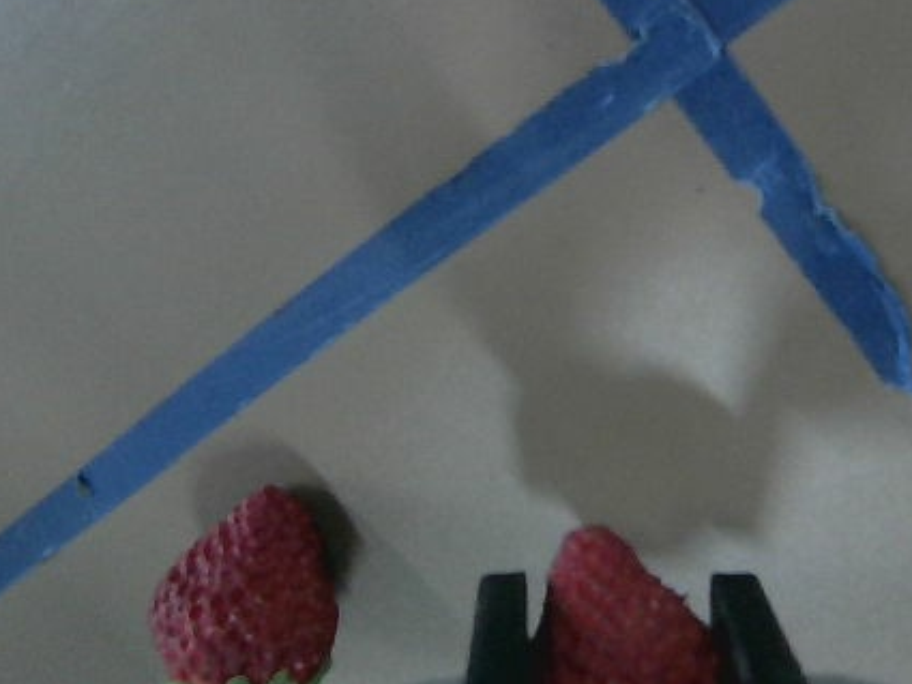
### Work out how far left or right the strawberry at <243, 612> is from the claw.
0.061 m to the left

